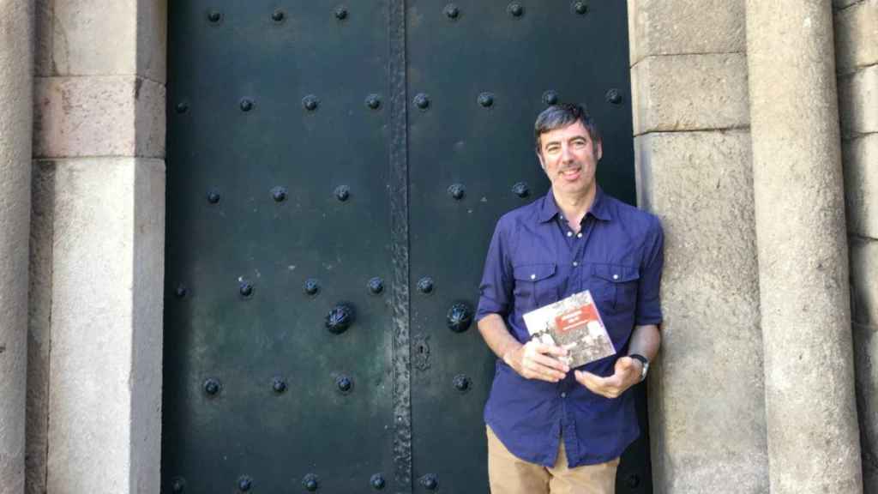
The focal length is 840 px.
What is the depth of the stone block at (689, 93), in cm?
240.0
